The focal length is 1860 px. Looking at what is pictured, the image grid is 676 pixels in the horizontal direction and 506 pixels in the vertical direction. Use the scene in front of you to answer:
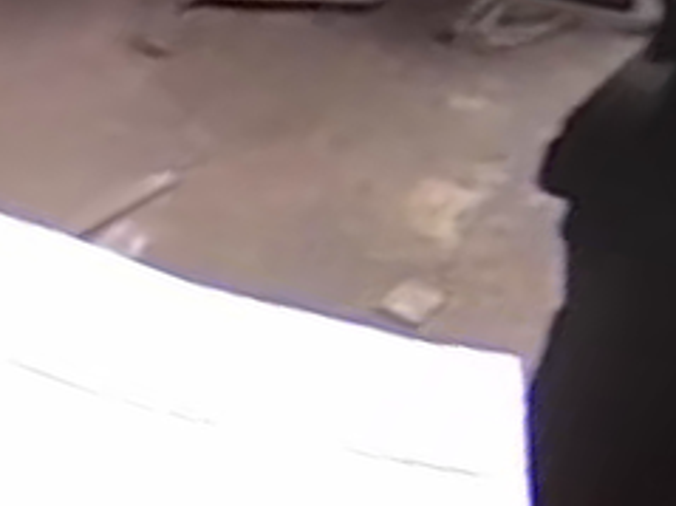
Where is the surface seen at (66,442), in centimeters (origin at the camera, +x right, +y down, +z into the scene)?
(-7.0, 4.9, 49.3)

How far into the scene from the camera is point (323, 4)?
1.67 m

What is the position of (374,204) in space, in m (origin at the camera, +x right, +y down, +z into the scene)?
(0.029, -0.038, 1.483)

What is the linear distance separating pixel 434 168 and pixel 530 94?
12.3 cm

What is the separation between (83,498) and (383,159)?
40.84 inches

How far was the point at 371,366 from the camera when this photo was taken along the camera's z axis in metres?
0.54

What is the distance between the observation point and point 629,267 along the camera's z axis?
3.215 ft

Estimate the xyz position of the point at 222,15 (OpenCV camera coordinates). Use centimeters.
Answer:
(-10.2, -21.0, 167.1)

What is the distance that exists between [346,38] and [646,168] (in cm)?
70.7

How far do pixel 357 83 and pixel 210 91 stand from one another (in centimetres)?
12.3

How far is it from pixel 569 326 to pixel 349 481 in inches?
20.26

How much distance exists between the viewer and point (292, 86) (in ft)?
5.20

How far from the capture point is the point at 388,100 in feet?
5.12

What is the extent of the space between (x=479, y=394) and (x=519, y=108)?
3.318 feet

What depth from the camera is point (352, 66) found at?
1609 millimetres

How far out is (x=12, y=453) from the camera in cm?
48.9

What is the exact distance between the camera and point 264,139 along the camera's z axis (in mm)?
1540

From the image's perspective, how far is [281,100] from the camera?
1578mm

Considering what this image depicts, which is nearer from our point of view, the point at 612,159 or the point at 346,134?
the point at 612,159

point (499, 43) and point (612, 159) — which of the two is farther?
point (499, 43)
